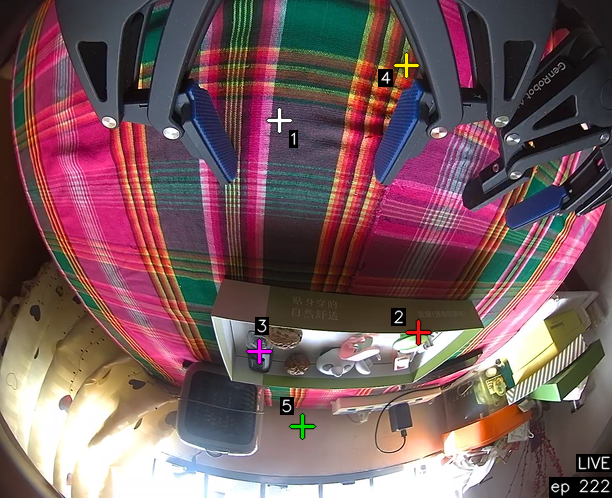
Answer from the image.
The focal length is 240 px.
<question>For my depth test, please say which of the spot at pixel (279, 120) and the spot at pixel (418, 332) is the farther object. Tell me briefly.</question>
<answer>Farther: the spot at pixel (418, 332)</answer>
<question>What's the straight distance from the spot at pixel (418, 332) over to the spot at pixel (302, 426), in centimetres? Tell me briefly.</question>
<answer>Approximately 50.5 cm.</answer>
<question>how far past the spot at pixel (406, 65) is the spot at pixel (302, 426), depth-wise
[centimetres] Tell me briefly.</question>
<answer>37.4 cm farther.</answer>
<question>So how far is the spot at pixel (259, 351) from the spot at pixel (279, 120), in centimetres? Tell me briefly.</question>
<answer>Roughly 19.4 cm in a straight line.</answer>
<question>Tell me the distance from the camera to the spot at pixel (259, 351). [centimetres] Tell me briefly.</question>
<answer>20.3 cm.</answer>
